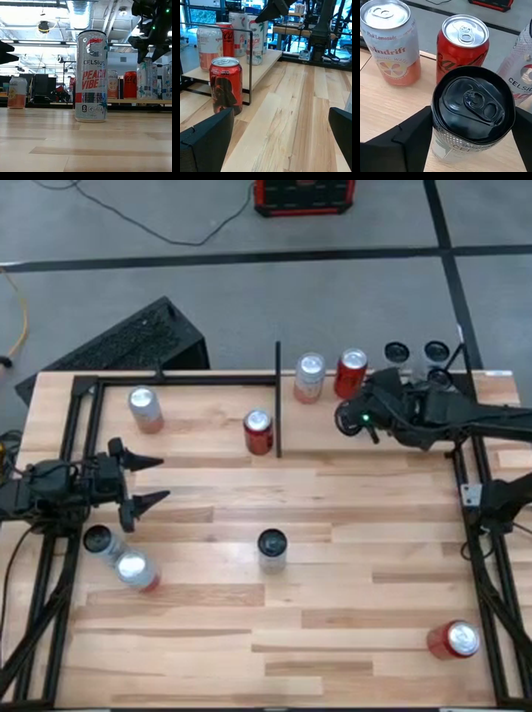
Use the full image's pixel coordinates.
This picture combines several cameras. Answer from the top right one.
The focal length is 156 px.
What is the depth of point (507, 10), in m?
1.879
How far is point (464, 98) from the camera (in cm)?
9.4
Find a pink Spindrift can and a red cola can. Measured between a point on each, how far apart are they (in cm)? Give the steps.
Pink Spindrift can: at (388, 43), depth ~ 17.5 cm
Red cola can: at (463, 43), depth ~ 16.8 cm
Difference across the image ~ 8.4 cm
Depth difference = 17.5 - 16.8 = 0.7 cm
Straight-line distance = sqrt(difference across the image**2 + depth difference**2) = sqrt(8.4**2 + 0.7**2) = 8.4 cm
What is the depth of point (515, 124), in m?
0.096
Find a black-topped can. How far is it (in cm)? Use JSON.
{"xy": [473, 107], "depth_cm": 9.1}
